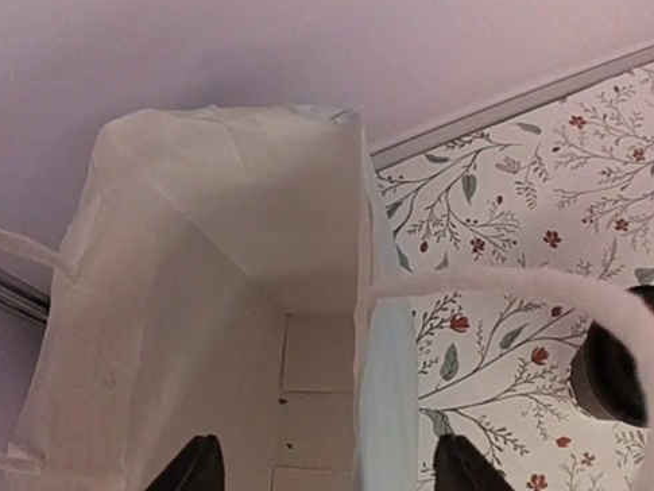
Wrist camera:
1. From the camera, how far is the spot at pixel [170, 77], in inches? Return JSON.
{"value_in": 12.6}
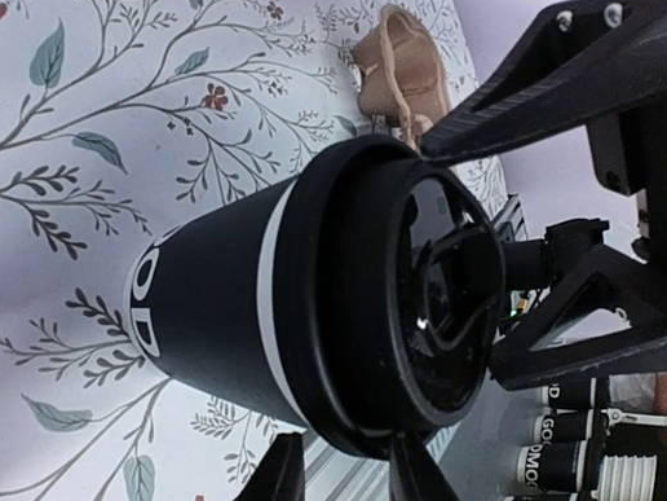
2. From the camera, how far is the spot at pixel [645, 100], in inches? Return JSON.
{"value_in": 3.0}
